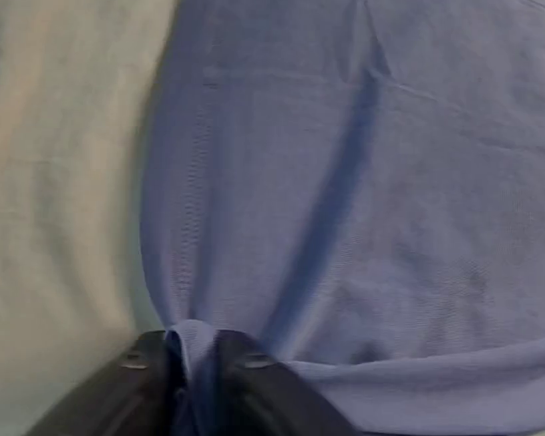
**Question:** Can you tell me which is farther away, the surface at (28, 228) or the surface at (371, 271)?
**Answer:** The surface at (371, 271)

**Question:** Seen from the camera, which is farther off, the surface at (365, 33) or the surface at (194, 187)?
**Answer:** The surface at (365, 33)

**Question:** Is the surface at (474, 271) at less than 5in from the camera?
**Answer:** No

